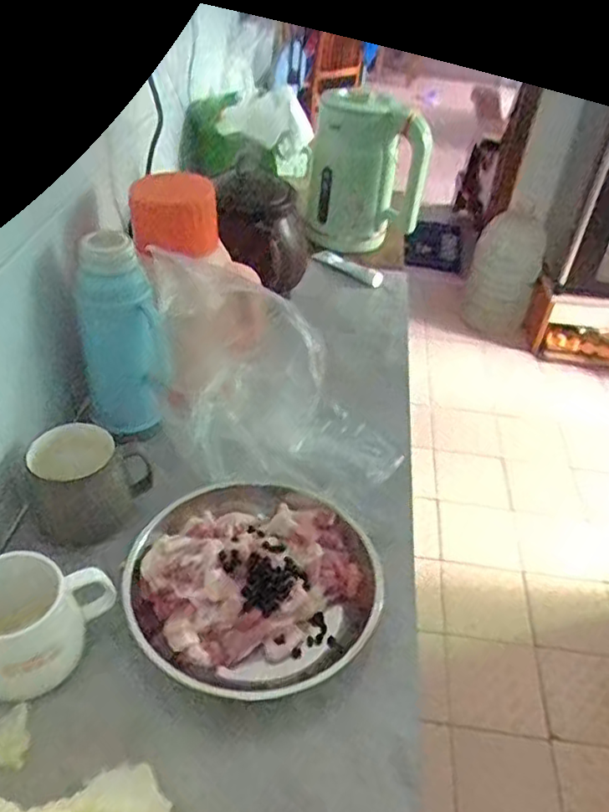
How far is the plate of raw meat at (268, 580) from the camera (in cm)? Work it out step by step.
Endpoints: (120, 592), (383, 592)
Real span: about 23.9 cm
Span in the image = 383 - 120 = 263 px
Focal length: about 650 px
Distance from the camera = focal length * real span / span in the image = 650 * 23.9 / 263 = 59.1 cm
